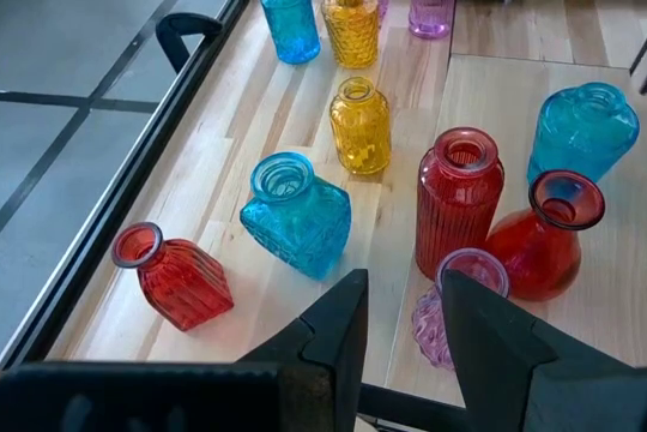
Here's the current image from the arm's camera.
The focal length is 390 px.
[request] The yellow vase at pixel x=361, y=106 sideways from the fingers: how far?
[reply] Roughly 2.4 cm to the left for the yellow vase at pixel x=361, y=106.
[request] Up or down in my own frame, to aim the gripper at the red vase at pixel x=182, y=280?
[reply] To aim directly at the red vase at pixel x=182, y=280, the end effector must shift, in its own frame, down.
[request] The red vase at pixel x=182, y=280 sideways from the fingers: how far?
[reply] Roughly 16.4 cm to the left for the red vase at pixel x=182, y=280.
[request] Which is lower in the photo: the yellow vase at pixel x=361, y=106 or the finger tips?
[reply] The finger tips are lower in the photo.
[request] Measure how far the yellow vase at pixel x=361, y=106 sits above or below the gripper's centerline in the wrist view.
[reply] A correction of 3.1 cm up.
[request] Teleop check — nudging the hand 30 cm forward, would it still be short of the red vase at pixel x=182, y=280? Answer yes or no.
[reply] No
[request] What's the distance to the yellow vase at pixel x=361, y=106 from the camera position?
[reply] Depth: 36.5 cm.
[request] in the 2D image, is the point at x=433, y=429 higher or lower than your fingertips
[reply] The point at x=433, y=429 is lower in the 2D image.
